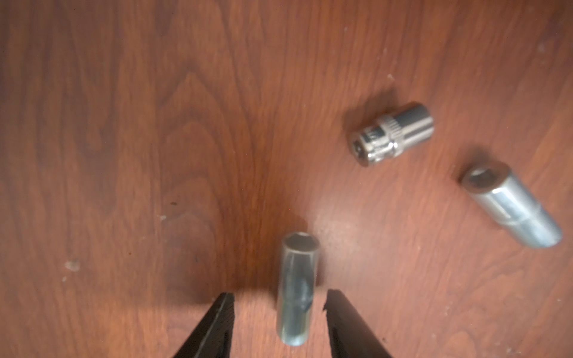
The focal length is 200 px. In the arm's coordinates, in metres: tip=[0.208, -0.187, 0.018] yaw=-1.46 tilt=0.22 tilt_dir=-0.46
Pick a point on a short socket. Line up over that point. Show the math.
Short socket: pixel (400, 129)
Where the gripper would land: (283, 295)
Error right in the picture: about 0.043 m
Error up in the picture: about 0.072 m
Picture right, in the arm's axes = (cos(yaw), sin(yaw)) = (cos(-1.46), sin(-1.46)) = (0.111, -0.994)
Picture up, in the arm's axes = (-sin(yaw), cos(yaw)) = (0.994, 0.111)
Move = error right * picture right + error up * picture up = 0.043 * (0.111, -0.994) + 0.072 * (0.994, 0.111) = (0.076, -0.035) m
Target = tip + move = (0.208, -0.187) + (0.076, -0.035) = (0.284, -0.222) m
Distance to move = sqrt(0.076^2 + (-0.035)^2) = 0.084 m
Lined up already (within 0.02 m)? 0.084 >= 0.02, so no
